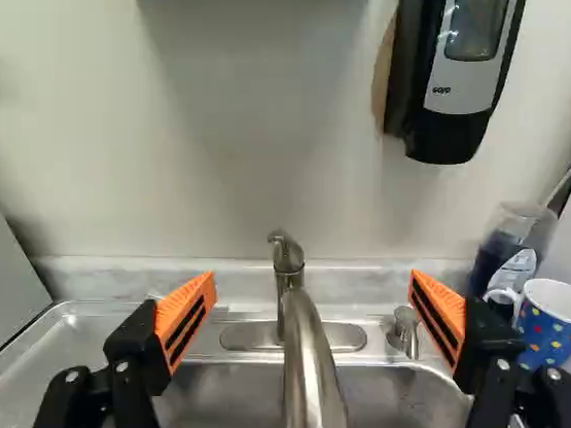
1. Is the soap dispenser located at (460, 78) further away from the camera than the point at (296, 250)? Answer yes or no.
no
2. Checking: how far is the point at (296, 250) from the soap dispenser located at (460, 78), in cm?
28.4 cm
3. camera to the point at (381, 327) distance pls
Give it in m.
0.433 m
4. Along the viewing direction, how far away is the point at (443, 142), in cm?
28.1 cm
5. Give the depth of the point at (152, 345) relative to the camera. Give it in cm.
11.7 cm
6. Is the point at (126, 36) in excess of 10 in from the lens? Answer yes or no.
yes
